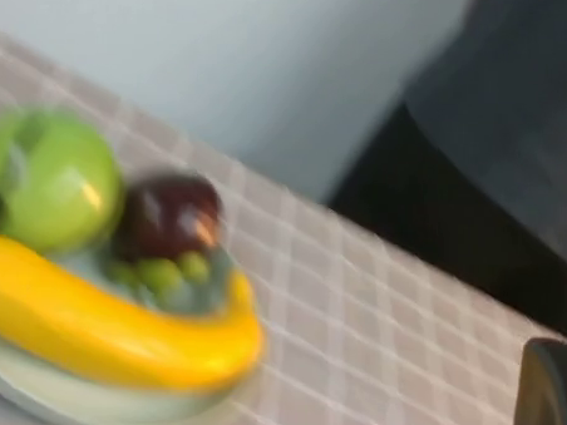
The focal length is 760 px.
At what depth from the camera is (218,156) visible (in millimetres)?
586

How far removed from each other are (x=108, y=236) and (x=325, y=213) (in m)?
0.265

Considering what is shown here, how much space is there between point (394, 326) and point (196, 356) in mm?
247

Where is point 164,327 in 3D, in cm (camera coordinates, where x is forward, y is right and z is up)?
(35.6, -5.6, -5.4)

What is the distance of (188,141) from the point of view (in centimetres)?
57.4

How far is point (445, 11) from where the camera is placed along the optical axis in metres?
0.810

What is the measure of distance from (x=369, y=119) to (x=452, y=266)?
0.218m

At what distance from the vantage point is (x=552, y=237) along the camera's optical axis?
0.707 metres

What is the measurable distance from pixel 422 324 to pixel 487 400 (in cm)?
7.6

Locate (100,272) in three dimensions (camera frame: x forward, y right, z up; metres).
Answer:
(0.405, -0.097, -0.032)

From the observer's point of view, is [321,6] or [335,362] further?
[321,6]

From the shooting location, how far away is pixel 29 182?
330mm

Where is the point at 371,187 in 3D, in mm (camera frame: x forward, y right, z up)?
(807, 94, 27)

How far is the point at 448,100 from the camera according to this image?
736 mm

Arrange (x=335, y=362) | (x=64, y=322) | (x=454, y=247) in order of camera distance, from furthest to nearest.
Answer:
(x=454, y=247)
(x=335, y=362)
(x=64, y=322)

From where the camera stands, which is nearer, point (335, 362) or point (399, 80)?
point (335, 362)

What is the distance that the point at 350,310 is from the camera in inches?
21.59

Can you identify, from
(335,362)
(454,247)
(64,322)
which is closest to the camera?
(64,322)

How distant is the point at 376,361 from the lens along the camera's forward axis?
0.522 meters

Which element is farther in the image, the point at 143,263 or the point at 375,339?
the point at 375,339

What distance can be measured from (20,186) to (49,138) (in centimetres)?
2.5

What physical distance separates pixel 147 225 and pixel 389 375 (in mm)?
224

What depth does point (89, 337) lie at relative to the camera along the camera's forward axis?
328mm
